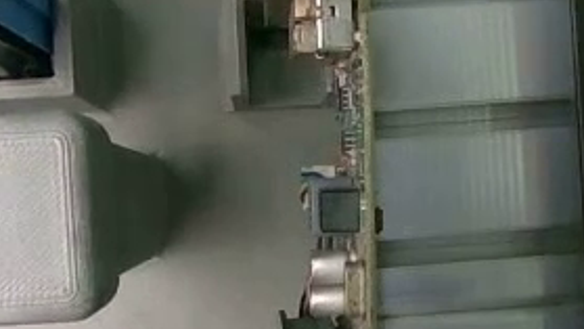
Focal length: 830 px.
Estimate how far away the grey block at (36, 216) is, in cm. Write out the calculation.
True size ~ 2.9 cm
Edge pixels: (30, 111), (43, 324)
Apparent size = sqrt((43 - 30)**2 + (324 - 111)**2) = 213 px
Distance from the camera = focal length * true size / apparent size = 830 * 2.9 / 213 = 11.3 cm
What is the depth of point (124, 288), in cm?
25.2
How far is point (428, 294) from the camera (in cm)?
25.8
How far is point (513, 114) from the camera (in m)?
0.255
